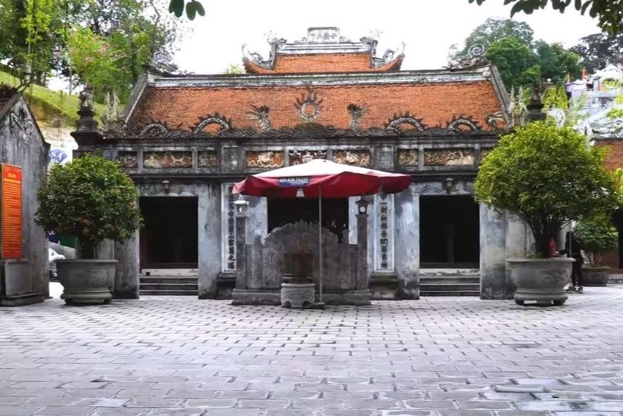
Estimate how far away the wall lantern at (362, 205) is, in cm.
1402.3
